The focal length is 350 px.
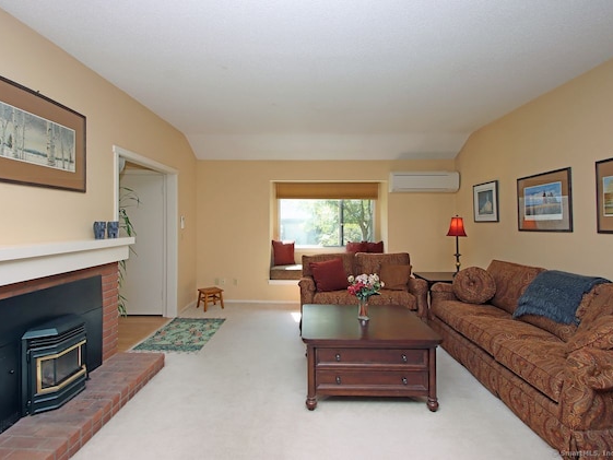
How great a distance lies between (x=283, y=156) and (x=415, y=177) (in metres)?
2.11

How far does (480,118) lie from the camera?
4.42 m

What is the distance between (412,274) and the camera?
17.3 feet

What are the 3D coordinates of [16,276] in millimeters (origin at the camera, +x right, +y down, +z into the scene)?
(-1652, 268, 1953)

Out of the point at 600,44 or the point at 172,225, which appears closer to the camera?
the point at 600,44

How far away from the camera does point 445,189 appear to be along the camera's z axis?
18.3 feet

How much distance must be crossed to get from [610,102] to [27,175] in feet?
13.9

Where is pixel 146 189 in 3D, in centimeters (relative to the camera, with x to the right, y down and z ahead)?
(-218, -55, 475)

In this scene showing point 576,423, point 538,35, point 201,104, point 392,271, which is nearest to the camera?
point 576,423

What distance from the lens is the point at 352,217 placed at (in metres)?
6.56

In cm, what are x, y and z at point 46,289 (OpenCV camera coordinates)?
(-174, 39, 230)

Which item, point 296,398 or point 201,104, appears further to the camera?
point 201,104

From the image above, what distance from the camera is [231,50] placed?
257 centimetres

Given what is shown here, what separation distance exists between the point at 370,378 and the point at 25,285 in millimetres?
2345

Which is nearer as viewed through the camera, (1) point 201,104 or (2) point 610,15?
(2) point 610,15

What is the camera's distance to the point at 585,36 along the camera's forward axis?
2.45m

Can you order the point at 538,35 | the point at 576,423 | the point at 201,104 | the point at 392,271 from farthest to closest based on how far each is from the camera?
the point at 392,271, the point at 201,104, the point at 538,35, the point at 576,423

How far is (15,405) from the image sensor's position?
204cm

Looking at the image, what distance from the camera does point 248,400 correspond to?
2.56 metres

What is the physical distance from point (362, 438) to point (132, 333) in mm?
3048

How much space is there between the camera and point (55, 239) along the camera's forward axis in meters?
2.43

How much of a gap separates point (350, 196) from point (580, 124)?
11.6ft

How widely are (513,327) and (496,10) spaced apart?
2252mm
